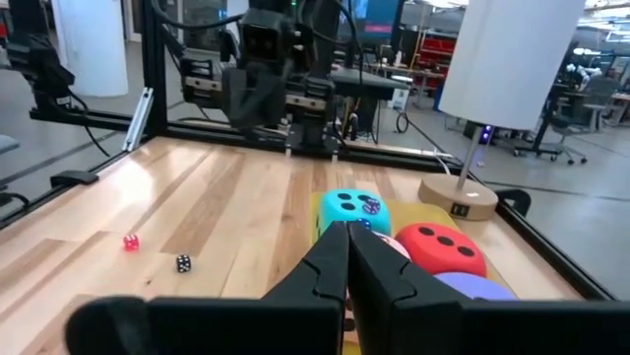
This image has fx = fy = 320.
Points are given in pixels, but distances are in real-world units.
pixel 259,138 → pixel 18,259 length: 19.1 in
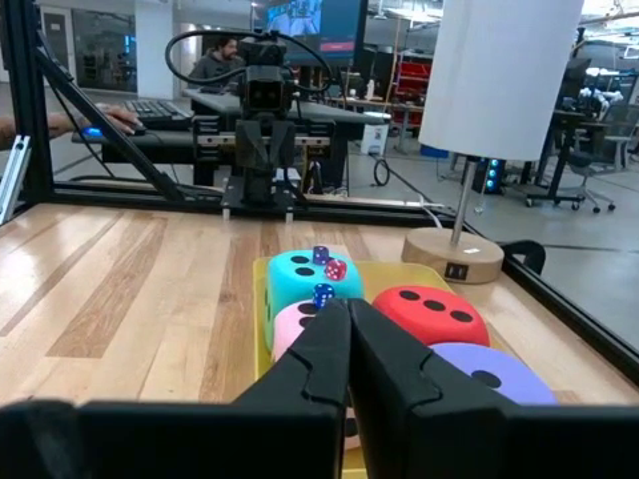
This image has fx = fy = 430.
pixel 462,67 → pixel 417,288 length: 11.5 in
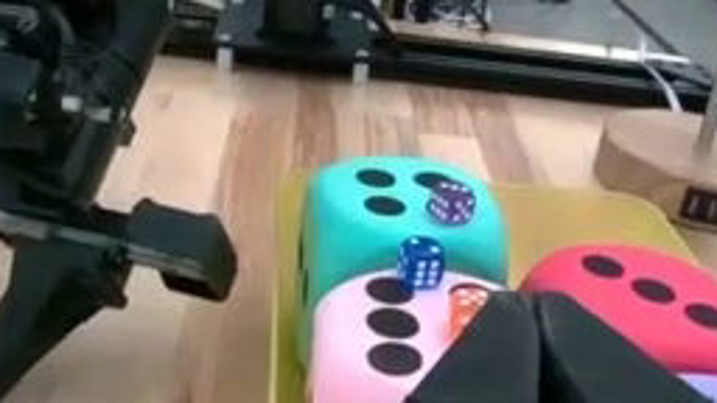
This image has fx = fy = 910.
pixel 54,300 → pixel 12,230 length: 1.3 in
